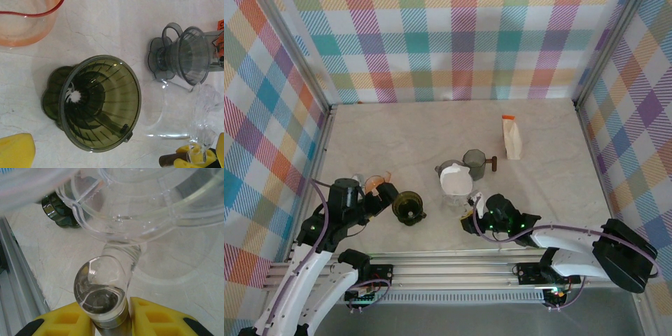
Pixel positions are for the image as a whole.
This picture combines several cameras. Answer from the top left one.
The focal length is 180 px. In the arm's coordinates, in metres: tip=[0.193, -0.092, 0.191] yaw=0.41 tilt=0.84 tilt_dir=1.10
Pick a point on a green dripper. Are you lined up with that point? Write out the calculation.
Green dripper: pixel (99, 103)
Going straight down, the gripper lands at: (31, 106)
Gap right in the image ≈ 0.081 m
Gap up in the image ≈ 0.000 m
Image right, in the arm's axes = (cos(yaw), sin(yaw)) = (cos(0.41), sin(0.41)) = (0.917, 0.399)
Image up, in the arm's axes = (-sin(yaw), cos(yaw)) = (-0.399, 0.917)
Move = gap right · image right + gap up · image up = 0.081 · (0.917, 0.399) + 0.000 · (-0.399, 0.917) = (0.074, 0.032) m
Goal = tip + move = (0.193, -0.092) + (0.074, 0.032) = (0.267, -0.060) m
Distance to move = √(0.074² + 0.032²) = 0.081 m
Lined up (within 0.02 m)? 0.081 ≥ 0.02, so no
